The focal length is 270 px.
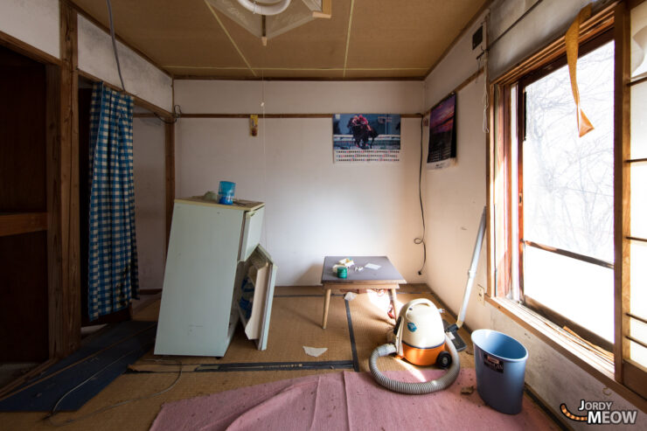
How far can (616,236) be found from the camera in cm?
114

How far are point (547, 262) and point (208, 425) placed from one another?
220 cm

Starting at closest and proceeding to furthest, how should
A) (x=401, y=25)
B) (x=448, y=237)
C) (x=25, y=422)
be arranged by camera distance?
(x=25, y=422) → (x=401, y=25) → (x=448, y=237)

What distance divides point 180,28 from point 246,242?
204cm

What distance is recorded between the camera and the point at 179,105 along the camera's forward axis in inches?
134

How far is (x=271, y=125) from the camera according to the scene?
3.43 m

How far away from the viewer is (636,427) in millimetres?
1070

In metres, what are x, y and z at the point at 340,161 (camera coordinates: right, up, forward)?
(0.22, 0.69, 3.45)

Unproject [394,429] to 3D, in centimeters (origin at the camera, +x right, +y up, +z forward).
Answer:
(36, -109, 138)

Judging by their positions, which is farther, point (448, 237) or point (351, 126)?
point (351, 126)

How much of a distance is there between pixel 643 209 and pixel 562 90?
85 centimetres

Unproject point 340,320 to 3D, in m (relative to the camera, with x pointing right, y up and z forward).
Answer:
(0.16, -1.00, 2.58)

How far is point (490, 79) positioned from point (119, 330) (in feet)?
12.2

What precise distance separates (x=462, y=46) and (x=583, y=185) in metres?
1.75

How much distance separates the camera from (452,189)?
8.86 ft

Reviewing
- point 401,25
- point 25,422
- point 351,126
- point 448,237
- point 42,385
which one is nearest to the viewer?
point 25,422

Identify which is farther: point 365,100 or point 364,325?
point 365,100

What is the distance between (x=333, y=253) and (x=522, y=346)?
225cm

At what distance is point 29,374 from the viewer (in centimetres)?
179

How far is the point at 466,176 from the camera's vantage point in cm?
243

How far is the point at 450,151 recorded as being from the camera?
8.63 feet

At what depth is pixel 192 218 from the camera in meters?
1.94

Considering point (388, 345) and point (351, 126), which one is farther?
point (351, 126)
